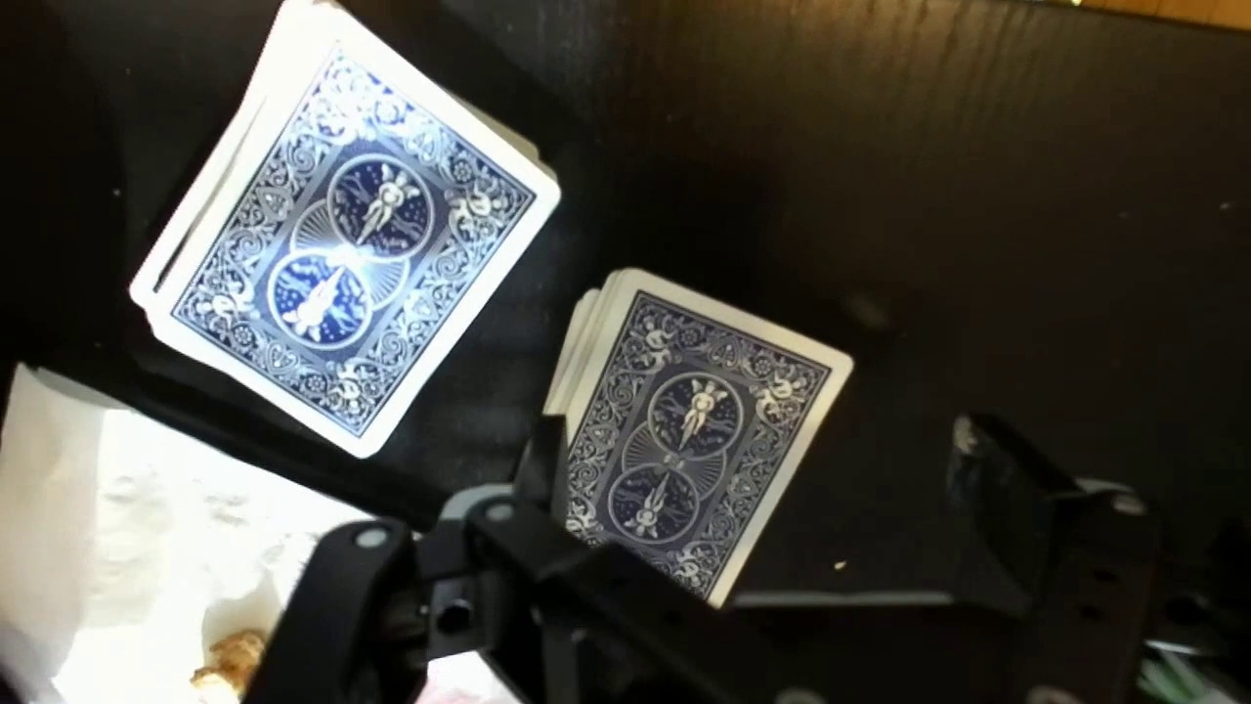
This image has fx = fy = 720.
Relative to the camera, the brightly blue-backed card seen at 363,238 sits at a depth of 17.2 centimeters.
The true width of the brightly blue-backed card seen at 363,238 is 6.4 centimeters.
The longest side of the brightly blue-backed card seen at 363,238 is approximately 9.0 centimeters.
